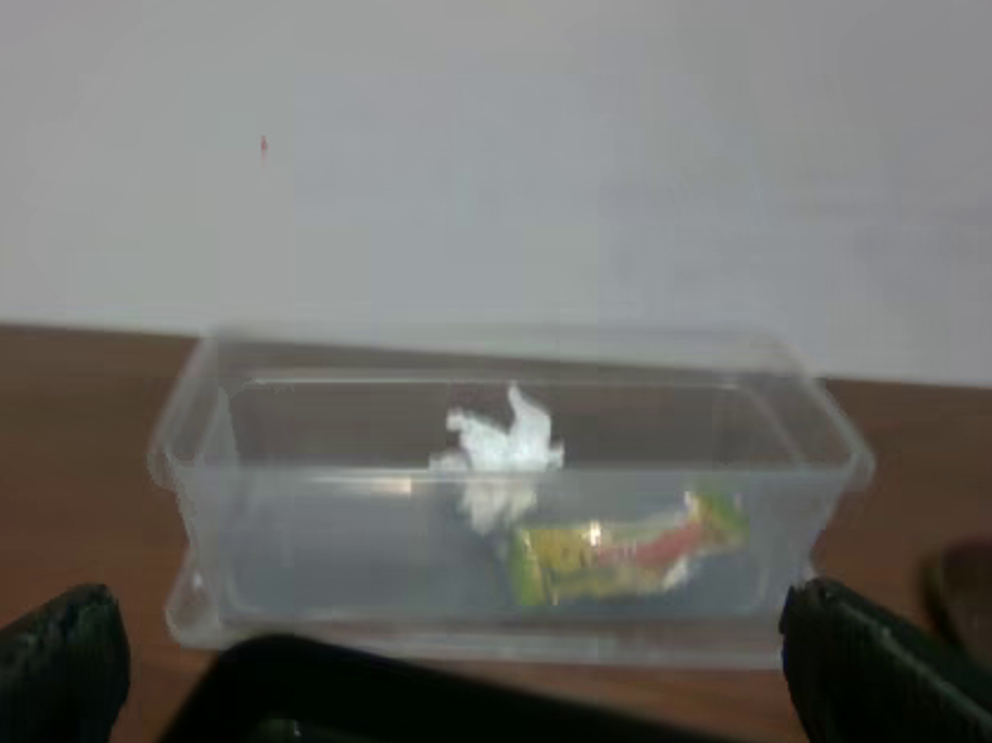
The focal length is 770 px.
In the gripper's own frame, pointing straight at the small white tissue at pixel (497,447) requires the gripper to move down.
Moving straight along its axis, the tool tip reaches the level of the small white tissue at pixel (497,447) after 11.7 in.
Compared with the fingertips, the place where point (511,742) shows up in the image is lower.
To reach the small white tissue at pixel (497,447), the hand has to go right.
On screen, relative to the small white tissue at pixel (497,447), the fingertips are lower.
